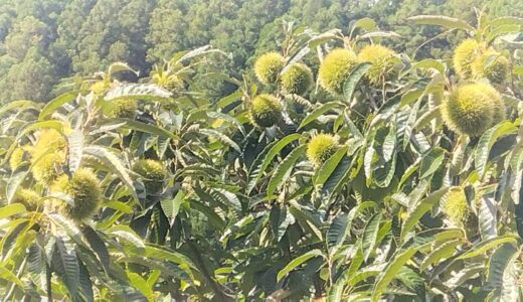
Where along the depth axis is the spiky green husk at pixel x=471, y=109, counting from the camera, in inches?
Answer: Estimated at 57.4 inches.
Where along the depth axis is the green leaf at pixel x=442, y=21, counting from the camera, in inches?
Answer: Estimated at 63.1 inches.
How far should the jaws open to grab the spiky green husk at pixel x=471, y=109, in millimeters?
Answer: Approximately 85 millimeters.
